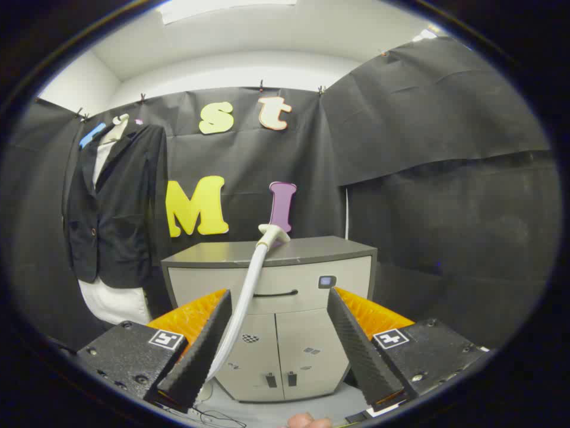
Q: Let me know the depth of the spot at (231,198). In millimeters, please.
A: roughly 920 mm
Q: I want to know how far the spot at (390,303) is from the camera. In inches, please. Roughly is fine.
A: roughly 25 in
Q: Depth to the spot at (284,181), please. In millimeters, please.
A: roughly 1015 mm
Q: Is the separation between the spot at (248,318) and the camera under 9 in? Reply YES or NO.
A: NO
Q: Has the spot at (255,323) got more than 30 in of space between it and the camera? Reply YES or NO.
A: NO
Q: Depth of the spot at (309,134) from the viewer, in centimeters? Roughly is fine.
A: roughly 101 cm
